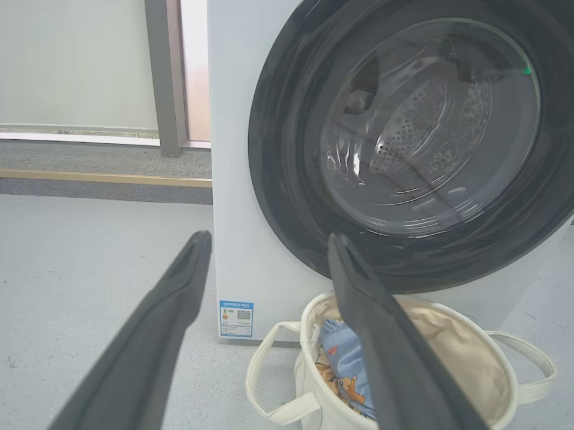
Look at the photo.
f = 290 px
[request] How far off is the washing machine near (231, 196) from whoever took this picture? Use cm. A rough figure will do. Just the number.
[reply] 48
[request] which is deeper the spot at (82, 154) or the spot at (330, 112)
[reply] spot at (82, 154)
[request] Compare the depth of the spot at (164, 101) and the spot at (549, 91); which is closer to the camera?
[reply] spot at (549, 91)
